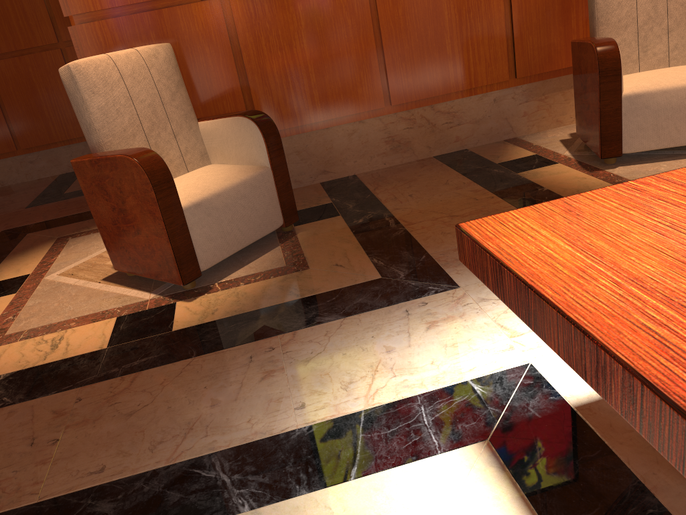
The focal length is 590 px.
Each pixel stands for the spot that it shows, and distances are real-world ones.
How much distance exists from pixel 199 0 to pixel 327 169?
3.84 ft

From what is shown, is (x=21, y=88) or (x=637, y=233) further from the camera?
(x=21, y=88)

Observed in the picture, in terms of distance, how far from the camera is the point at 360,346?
1849 mm

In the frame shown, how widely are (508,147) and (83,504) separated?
2954 millimetres

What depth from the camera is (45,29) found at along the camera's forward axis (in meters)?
4.96

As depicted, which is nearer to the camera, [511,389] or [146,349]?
[511,389]

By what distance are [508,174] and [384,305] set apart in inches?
55.4

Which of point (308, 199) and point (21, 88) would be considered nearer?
point (308, 199)

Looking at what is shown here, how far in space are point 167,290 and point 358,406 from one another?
1.25m

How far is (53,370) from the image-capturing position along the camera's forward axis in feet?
6.74

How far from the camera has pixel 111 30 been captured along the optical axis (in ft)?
10.2

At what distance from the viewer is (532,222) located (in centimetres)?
116

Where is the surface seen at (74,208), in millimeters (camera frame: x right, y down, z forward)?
(-1868, -178, 4133)

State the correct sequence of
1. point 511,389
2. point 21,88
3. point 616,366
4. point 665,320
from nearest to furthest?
point 616,366 < point 665,320 < point 511,389 < point 21,88

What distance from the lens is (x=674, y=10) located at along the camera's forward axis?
3.03m

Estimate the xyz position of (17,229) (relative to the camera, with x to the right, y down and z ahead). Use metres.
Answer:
(-2.14, -0.03, 3.89)

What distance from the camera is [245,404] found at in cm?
168

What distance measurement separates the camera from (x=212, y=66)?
325cm

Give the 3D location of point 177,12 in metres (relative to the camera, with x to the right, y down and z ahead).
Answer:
(-0.87, -1.17, 3.13)

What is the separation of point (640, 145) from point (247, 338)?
214 cm

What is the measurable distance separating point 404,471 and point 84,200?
366 centimetres

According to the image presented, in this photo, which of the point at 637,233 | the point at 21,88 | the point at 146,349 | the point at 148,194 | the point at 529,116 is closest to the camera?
the point at 637,233

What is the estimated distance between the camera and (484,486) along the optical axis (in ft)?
4.13
